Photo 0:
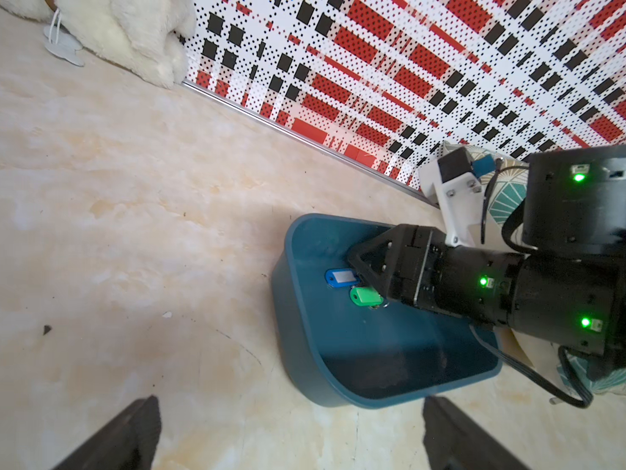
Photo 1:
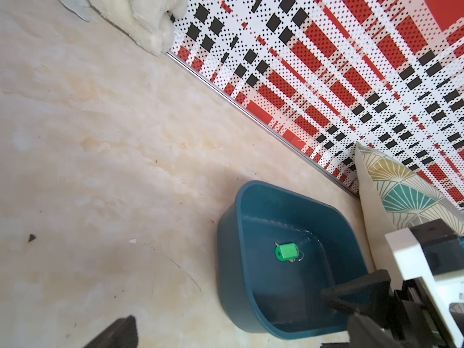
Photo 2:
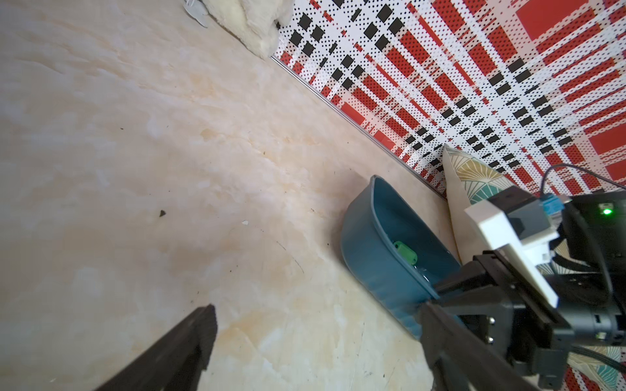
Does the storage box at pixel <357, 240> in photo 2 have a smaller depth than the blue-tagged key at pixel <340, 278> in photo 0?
yes
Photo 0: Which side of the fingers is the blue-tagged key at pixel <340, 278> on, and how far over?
2.3in to the right
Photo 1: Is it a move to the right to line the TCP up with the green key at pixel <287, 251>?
yes
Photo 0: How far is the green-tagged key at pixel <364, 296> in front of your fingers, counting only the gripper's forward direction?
8.3in
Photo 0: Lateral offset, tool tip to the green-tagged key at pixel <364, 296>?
3.4in to the right
